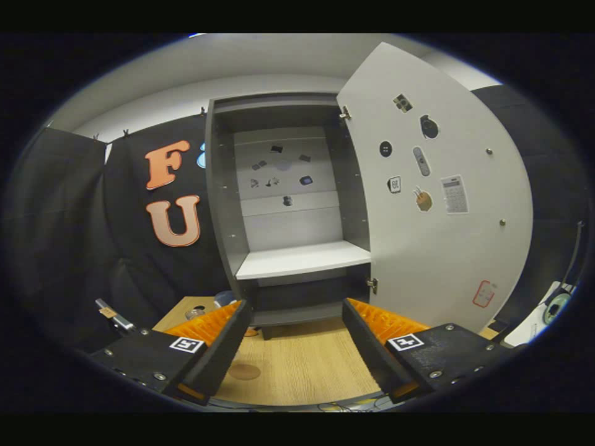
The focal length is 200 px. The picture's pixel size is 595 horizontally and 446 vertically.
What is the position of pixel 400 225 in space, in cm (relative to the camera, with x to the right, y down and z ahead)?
(20.2, 0.5, 34.8)

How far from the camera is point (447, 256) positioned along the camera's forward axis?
0.736 ft

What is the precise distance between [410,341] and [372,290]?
1.697 feet

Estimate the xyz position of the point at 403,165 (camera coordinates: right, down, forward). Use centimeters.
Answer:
(18.9, -11.7, 29.9)

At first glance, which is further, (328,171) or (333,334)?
(328,171)

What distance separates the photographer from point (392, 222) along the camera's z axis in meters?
0.380

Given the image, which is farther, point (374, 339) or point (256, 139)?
point (256, 139)

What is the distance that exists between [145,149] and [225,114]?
78.9cm

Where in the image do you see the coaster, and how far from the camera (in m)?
[243,371], 0.392 m

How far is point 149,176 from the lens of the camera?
2.935ft

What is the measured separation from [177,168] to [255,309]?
92.2 cm

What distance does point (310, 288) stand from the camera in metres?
0.782

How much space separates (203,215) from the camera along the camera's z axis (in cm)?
96.6

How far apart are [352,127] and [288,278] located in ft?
2.366

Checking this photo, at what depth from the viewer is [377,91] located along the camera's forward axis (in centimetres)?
29.7

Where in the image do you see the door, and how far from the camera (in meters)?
(441, 204), 0.225 meters

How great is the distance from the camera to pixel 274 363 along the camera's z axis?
418 millimetres

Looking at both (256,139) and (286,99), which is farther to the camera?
(256,139)

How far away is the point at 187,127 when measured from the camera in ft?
2.945
